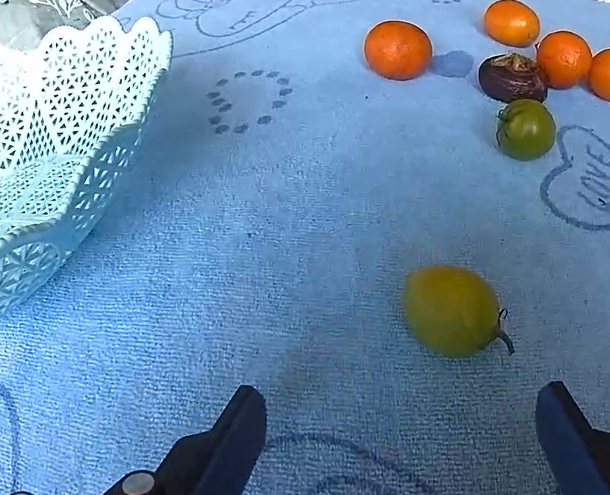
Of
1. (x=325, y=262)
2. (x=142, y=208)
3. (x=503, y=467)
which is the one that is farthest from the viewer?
(x=142, y=208)

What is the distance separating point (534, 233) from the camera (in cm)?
17.0

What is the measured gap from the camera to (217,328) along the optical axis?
0.15m

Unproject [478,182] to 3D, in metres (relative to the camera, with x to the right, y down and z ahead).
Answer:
(0.076, -0.030, 0.192)

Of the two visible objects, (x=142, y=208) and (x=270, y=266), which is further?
(x=142, y=208)

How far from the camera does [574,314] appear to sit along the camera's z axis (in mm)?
144

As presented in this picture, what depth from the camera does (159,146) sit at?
9.01 inches

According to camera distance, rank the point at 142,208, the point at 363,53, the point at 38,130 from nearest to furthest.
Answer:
the point at 142,208, the point at 38,130, the point at 363,53

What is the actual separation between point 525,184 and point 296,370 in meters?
0.13

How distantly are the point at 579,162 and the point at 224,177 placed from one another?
0.17 meters

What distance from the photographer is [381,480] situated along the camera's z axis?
0.385ft

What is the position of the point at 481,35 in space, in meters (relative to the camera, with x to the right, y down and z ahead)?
(0.123, -0.160, 0.296)

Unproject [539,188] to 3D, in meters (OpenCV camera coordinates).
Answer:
(0.105, -0.028, 0.188)

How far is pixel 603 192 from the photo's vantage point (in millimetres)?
183

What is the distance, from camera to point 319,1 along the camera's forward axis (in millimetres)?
348

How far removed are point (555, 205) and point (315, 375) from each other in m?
0.13

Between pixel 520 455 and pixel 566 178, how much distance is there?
137 mm

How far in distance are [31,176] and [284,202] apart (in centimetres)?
15.2

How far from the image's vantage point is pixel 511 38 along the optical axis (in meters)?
0.27

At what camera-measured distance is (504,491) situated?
0.11 meters

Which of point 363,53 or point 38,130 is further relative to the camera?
point 363,53

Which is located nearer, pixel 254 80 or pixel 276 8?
pixel 254 80
